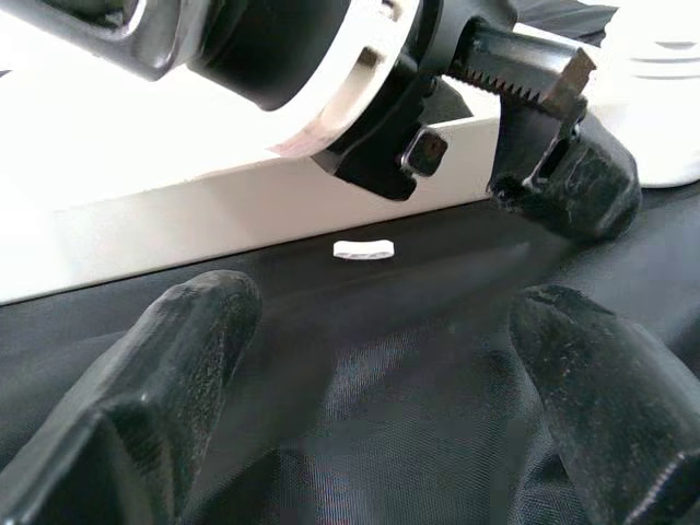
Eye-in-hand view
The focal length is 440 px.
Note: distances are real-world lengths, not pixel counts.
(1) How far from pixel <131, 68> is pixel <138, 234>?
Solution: 3.8 inches
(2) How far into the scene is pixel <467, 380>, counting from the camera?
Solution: 5.0 inches
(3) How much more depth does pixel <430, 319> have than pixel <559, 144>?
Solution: 1.2 inches
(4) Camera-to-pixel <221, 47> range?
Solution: 3.4 inches
